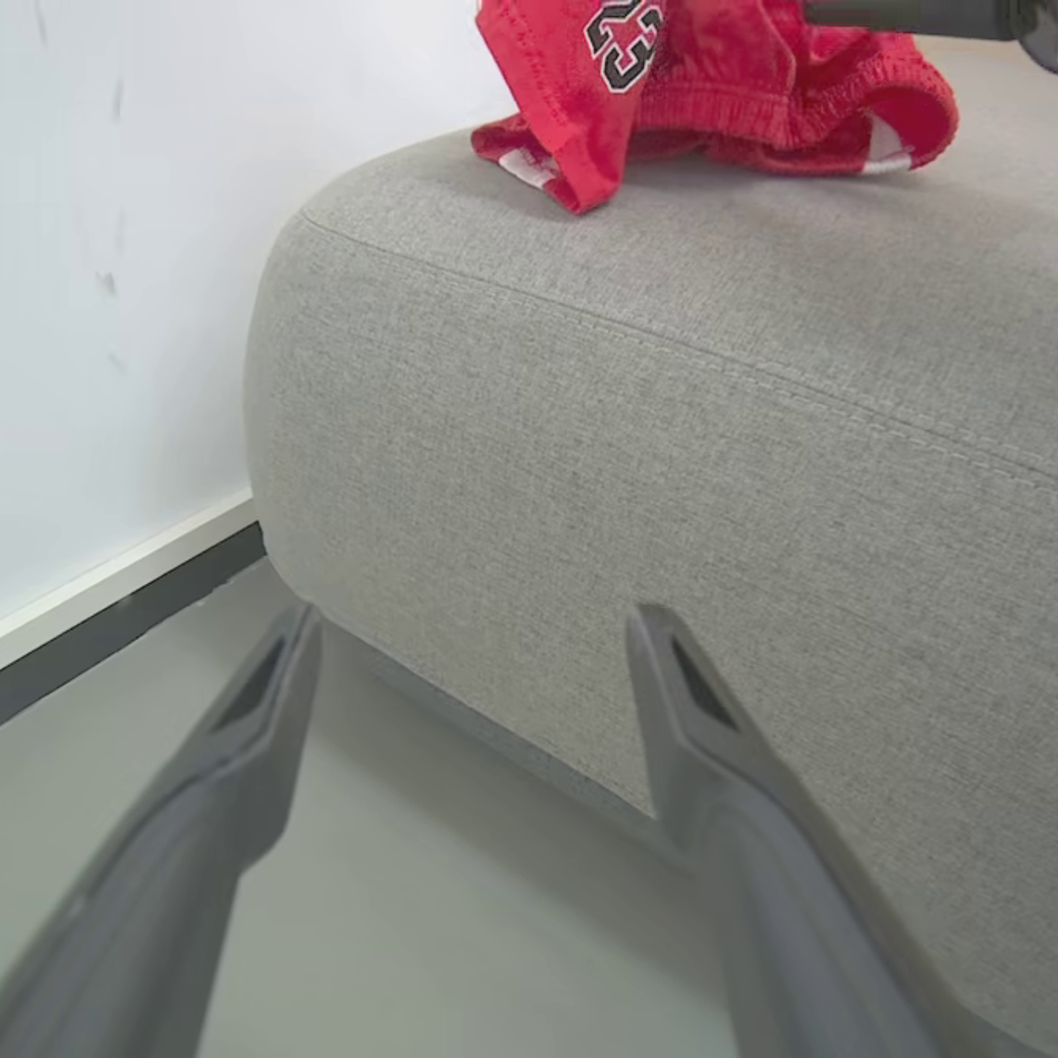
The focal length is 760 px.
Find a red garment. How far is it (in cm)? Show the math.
Location: (645, 76)
Edges: (518, 106), (954, 106)
Span in pixels = 954 - 518 = 436 px
Physical span: about 18.6 cm
Depth = focal length * physical span / span in pixels = 760 * 18.6 / 436 = 32.4 cm
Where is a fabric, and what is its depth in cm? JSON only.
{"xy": [1009, 420], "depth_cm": 24.6}
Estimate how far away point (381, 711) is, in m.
0.547
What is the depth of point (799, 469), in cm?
26.9
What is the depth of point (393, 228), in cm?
34.6
